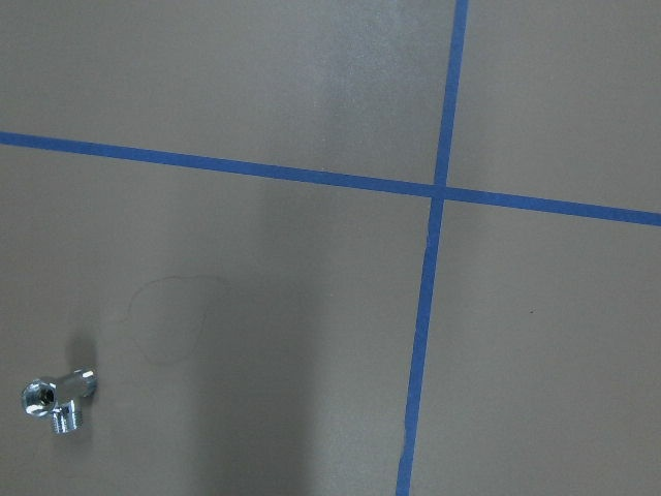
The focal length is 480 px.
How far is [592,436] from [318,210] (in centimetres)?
27.4

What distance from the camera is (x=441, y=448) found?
36.6 cm

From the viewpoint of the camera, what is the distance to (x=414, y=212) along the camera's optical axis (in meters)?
0.380

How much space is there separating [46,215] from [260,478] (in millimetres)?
271

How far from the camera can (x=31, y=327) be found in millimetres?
379

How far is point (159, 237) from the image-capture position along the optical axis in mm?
383

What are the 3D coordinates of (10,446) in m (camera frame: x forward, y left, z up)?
(0.372, 0.252, -0.158)

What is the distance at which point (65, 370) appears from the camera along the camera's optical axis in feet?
1.234

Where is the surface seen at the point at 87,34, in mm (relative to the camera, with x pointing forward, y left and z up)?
(397, 203, 177)

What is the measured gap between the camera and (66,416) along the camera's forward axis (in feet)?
1.115

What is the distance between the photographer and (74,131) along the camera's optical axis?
1.282 feet

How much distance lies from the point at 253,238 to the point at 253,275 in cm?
3.0

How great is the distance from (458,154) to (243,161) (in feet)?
0.568

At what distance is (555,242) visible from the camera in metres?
0.376

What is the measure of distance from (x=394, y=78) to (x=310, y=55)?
7.1 centimetres

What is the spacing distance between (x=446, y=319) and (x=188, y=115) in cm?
26.5

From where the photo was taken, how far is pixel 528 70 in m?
0.386

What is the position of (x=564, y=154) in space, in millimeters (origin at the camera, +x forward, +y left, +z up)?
(381, -187, 73)
